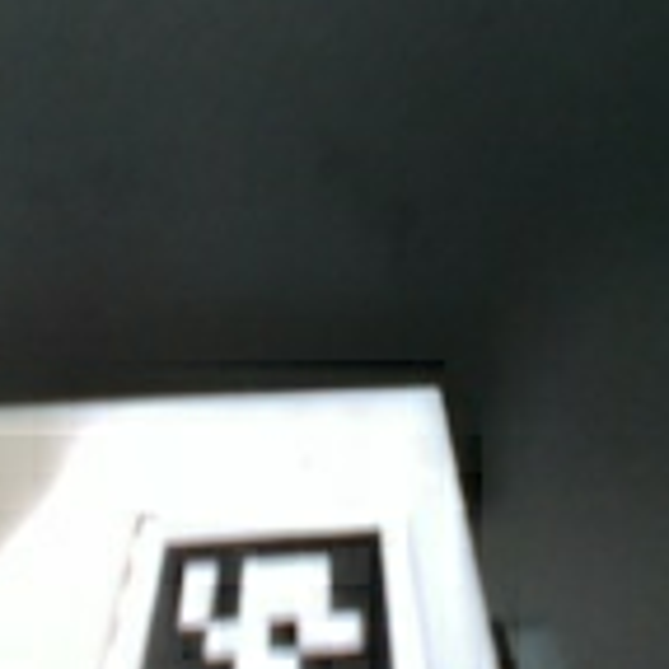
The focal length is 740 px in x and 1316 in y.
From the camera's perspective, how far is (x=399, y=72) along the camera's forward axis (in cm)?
8.9

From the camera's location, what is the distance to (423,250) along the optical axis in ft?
0.304

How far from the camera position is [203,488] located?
7.2cm

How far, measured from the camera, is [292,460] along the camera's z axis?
0.242 feet

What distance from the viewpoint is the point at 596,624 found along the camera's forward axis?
102 millimetres

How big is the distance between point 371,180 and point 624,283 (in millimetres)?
33

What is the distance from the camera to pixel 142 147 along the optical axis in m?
0.090

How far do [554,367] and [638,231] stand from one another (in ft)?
0.046

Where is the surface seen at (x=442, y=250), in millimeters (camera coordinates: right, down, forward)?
(14, -6, 93)

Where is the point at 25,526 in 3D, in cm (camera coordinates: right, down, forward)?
(-2.9, 1.0, 7.1)

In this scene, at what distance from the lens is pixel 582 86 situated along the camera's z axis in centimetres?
8.9

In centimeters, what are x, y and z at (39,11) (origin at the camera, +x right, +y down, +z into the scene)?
(-3.5, -2.2, 8.7)

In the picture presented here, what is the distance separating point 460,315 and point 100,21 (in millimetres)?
49

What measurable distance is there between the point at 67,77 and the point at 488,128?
0.051 metres

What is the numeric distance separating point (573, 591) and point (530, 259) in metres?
0.027

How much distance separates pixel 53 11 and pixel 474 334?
0.056 m

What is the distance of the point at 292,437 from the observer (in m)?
0.076

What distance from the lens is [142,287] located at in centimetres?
9.3
